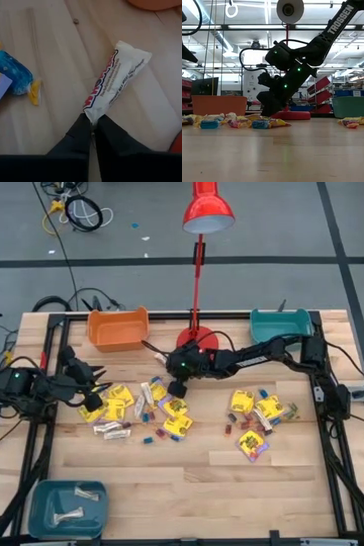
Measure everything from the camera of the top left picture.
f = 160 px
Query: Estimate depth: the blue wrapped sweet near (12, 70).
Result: around 0.10 m
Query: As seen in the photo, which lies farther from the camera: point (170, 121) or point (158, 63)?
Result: point (158, 63)
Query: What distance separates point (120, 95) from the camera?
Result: around 0.13 m
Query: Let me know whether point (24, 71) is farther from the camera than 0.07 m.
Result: yes
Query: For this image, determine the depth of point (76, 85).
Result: around 0.12 m
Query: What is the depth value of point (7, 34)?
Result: around 0.13 m
